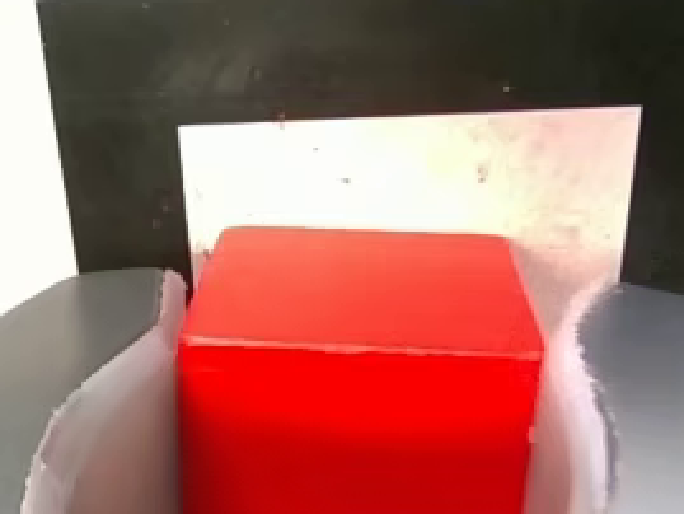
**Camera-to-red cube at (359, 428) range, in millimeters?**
107 millimetres.

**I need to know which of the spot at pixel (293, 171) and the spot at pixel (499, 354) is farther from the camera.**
The spot at pixel (293, 171).

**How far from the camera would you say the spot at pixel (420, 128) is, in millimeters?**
141 millimetres.

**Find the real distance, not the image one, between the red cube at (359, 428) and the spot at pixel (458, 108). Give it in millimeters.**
52 millimetres.

